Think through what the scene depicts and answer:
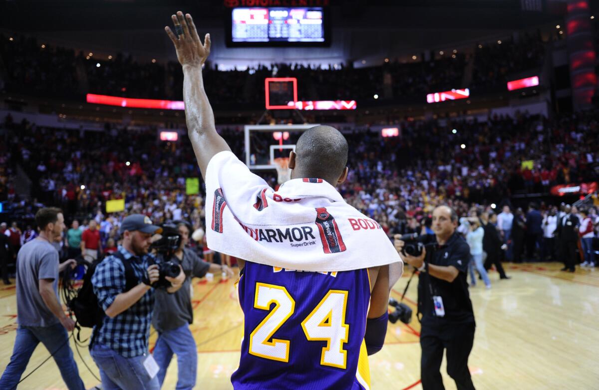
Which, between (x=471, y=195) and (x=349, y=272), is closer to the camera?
(x=349, y=272)

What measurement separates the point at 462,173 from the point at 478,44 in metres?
13.2

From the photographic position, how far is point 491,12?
25.5 meters

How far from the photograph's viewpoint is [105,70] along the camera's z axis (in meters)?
27.4

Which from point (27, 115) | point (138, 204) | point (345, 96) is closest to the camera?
point (138, 204)

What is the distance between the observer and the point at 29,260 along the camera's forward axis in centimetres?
375

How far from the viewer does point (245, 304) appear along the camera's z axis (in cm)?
134

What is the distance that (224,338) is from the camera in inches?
262

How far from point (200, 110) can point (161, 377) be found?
352 centimetres

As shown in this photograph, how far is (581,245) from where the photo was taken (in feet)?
44.6

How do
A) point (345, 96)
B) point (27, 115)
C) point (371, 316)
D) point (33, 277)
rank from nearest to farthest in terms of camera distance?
point (371, 316), point (33, 277), point (27, 115), point (345, 96)

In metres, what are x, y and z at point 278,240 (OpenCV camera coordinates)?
(-0.07, 0.14, 1.29)

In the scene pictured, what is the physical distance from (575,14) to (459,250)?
28243 millimetres

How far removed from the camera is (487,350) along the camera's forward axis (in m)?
5.78

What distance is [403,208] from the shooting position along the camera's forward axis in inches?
677

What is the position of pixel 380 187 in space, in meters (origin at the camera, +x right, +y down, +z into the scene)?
(4.31, -0.43, 21.88)

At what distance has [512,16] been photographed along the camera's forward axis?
26.0m

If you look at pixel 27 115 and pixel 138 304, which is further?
pixel 27 115

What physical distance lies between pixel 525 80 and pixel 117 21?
24988 millimetres

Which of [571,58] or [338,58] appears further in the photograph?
[338,58]

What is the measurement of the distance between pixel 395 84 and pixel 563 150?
495 inches

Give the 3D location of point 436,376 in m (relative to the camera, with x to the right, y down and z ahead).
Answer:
(1.20, 1.60, 3.60)

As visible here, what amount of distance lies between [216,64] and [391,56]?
13.2 m
